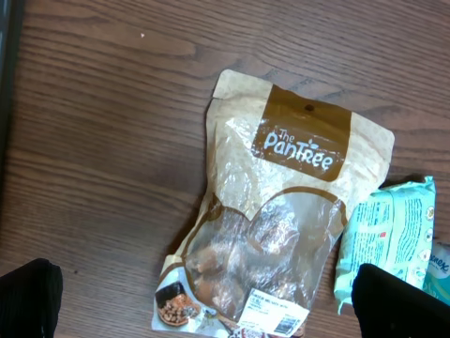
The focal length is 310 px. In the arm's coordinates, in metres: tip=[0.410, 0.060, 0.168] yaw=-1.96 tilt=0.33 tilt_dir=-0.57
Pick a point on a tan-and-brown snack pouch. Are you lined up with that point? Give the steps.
Tan-and-brown snack pouch: at (299, 154)
Spot straight below the gripper: (190, 182)
Error right in the picture ≈ 0.082 m
Error up in the picture ≈ 0.027 m
Picture right, in the arm's axes = (cos(yaw), sin(yaw)) = (cos(-1.96), sin(-1.96)) = (-0.379, -0.925)
Picture up, in the arm's axes = (-sin(yaw), cos(yaw)) = (0.925, -0.379)
Move = error right · picture right + error up · picture up = 0.082 · (-0.379, -0.925) + 0.027 · (0.925, -0.379) = (-0.006, -0.086) m
Target = tip + move = (0.410, 0.060) + (-0.006, -0.086) = (0.404, -0.026) m
Length of the move = √((-0.006)² + (-0.086)²) = 0.086 m
Lined up (within 0.02 m)? 0.086 ≥ 0.02, so no
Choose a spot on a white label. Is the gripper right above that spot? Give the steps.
White label: at (272, 315)
Spot straight below the gripper: (190, 182)
Error right in the picture ≈ 0.066 m
Error up in the picture ≈ -0.106 m
Picture right, in the arm's axes = (cos(yaw), sin(yaw)) = (cos(-1.96), sin(-1.96)) = (-0.379, -0.925)
Picture up, in the arm's axes = (-sin(yaw), cos(yaw)) = (0.925, -0.379)
Move = error right · picture right + error up · picture up = 0.066 · (-0.379, -0.925) + (-0.106) · (0.925, -0.379) = (-0.123, -0.021) m
Target = tip + move = (0.410, 0.060) + (-0.123, -0.021) = (0.287, 0.039) m
Length of the move = √((-0.123)² + (-0.021)²) = 0.125 m
Lined up (within 0.02 m)? 0.125 ≥ 0.02, so no
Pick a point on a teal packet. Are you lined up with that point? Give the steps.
Teal packet: at (388, 230)
Spot straight below the gripper: (190, 182)
Error right in the picture ≈ 0.165 m
Error up in the picture ≈ -0.037 m
Picture right, in the arm's axes = (cos(yaw), sin(yaw)) = (cos(-1.96), sin(-1.96)) = (-0.379, -0.925)
Picture up, in the arm's axes = (-sin(yaw), cos(yaw)) = (0.925, -0.379)
Move = error right · picture right + error up · picture up = 0.165 · (-0.379, -0.925) + (-0.037) · (0.925, -0.379) = (-0.097, -0.139) m
Target = tip + move = (0.410, 0.060) + (-0.097, -0.139) = (0.313, -0.079) m
Length of the move = √((-0.097)² + (-0.139)²) = 0.169 m
Lined up (within 0.02 m)? 0.169 ≥ 0.02, so no
